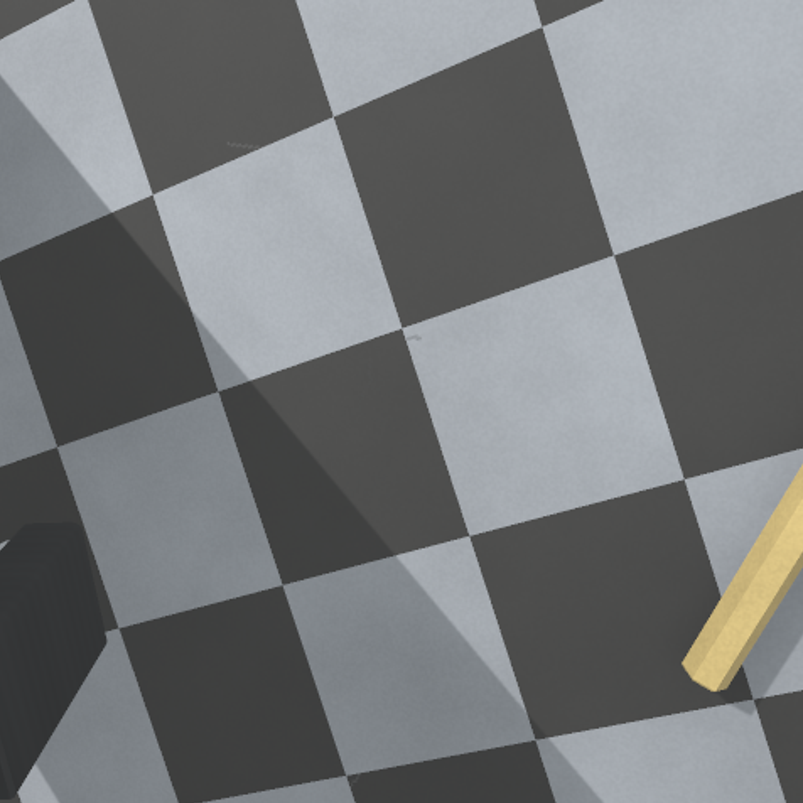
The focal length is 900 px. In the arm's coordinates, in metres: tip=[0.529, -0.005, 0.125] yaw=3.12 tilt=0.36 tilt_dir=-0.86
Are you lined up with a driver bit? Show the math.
Driver bit: pixel (788, 540)
Going straight down, the gripper lands at: (545, 496)
Error right in the picture ≈ 0.043 m
Error up in the picture ≈ -0.005 m
Picture right, in the arm's axes = (cos(yaw), sin(yaw)) = (cos(3.12), sin(3.12)) = (-1.000, 0.022)
Picture up, in the arm's axes = (-sin(yaw), cos(yaw)) = (-0.022, -1.000)
Move = error right × picture right + error up × picture up = 0.043 × (-1.000, 0.022) + (-0.005) × (-0.022, -1.000) = (-0.043, 0.006) m
New position = tip + move = (0.529, -0.005) + (-0.043, 0.006) = (0.486, 0.001) m
Length of the move = √((-0.043)² + 0.006²) = 0.043 m
Lined up (within 0.02 m)? 0.043 ≥ 0.02, so no
